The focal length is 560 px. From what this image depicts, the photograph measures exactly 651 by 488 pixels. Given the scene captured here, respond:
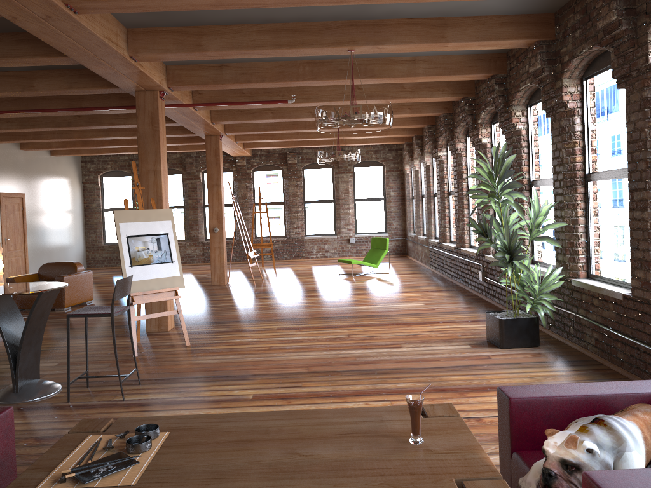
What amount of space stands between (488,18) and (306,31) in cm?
186

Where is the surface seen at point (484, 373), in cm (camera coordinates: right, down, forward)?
(139, 136, 492)

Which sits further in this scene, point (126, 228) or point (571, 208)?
point (126, 228)

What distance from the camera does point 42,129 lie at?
33.3ft

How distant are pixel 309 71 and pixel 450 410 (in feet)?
17.7

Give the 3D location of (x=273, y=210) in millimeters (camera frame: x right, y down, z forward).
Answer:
(-1544, -235, 16583)

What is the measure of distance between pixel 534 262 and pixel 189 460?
582 centimetres

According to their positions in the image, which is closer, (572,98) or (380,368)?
(380,368)

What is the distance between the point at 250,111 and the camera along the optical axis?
10086 millimetres

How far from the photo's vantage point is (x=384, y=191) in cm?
1659

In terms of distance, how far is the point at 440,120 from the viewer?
33.8 feet

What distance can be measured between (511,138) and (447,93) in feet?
5.73

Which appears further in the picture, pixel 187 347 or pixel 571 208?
pixel 187 347

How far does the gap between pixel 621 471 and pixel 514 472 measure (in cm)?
75

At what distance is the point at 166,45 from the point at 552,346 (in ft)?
16.3

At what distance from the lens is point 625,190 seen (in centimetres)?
493

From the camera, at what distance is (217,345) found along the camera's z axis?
632 cm

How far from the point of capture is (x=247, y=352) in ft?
19.5

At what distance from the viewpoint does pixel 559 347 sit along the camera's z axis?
5.69 m

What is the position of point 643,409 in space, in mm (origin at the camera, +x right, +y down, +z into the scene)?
(1318, 794, 2333)

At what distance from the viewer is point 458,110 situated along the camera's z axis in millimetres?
9736

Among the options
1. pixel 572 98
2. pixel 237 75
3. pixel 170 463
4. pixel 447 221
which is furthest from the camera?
pixel 447 221

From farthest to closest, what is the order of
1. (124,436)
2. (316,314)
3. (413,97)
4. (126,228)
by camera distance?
(413,97) → (316,314) → (126,228) → (124,436)
